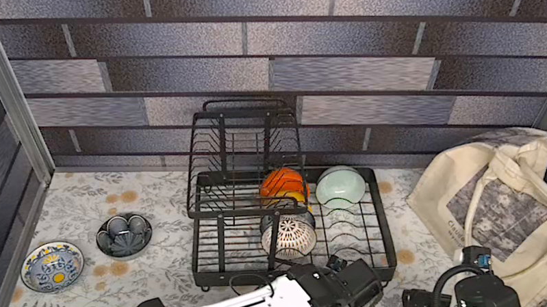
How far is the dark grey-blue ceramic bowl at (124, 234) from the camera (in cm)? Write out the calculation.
Edge pixels: (98, 234), (151, 234)
Actual size ≈ 11.4 cm
Size in the image = 151 − 98 = 53 px
Focal length ≈ 500 px
Depth = focal length × actual size ÷ size in the image = 500 × 11.4 ÷ 53 = 107.5 cm
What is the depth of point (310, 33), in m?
1.008
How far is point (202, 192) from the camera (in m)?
1.172
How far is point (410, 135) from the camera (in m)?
1.209
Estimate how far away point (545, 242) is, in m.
0.981
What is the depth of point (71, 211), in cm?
115.5
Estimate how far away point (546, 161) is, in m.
1.031
